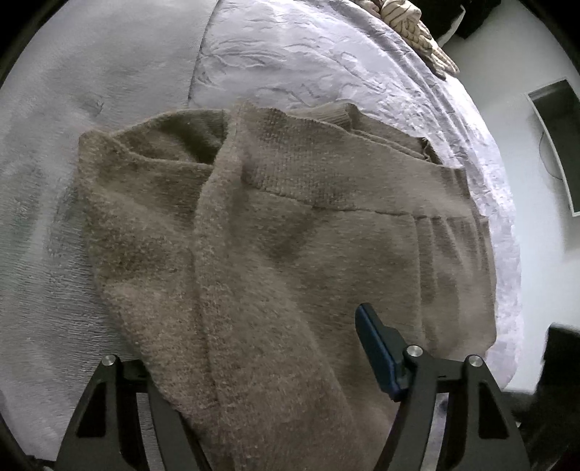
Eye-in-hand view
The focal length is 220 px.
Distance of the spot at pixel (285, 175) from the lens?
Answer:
roughly 13.9 centimeters
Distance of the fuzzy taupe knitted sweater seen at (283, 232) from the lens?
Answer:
roughly 13.1 centimeters
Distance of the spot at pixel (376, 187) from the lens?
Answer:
roughly 16.9 centimeters
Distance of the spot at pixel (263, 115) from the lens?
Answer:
roughly 14.2 centimeters
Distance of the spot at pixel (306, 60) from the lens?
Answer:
roughly 17.2 centimeters
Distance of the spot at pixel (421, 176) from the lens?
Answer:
roughly 20.4 centimeters
